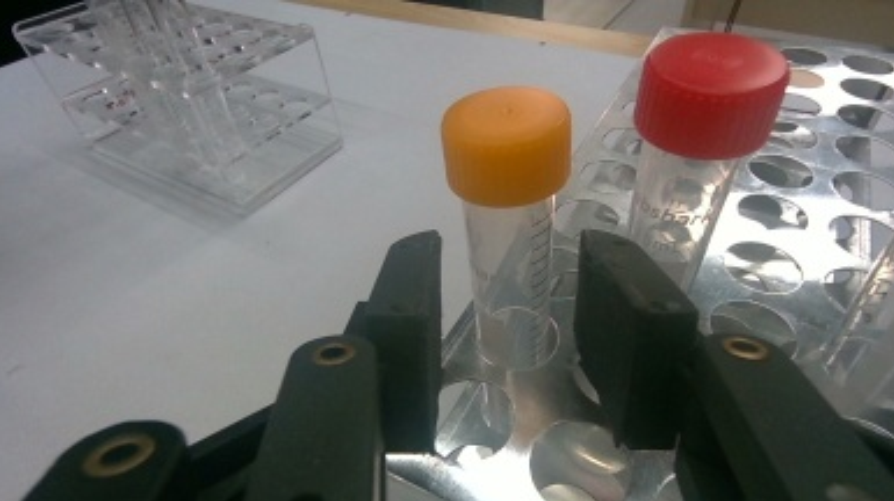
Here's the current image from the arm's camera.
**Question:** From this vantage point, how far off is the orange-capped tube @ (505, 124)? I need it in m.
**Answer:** 0.077m, roughly.

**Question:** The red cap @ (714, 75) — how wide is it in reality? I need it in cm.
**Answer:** It's about 2.0cm across.

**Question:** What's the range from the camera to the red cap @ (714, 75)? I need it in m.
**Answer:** I'd estimate 0.072m.

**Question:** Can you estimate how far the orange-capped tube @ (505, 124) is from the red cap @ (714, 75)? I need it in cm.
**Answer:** Looks like 3.1cm.

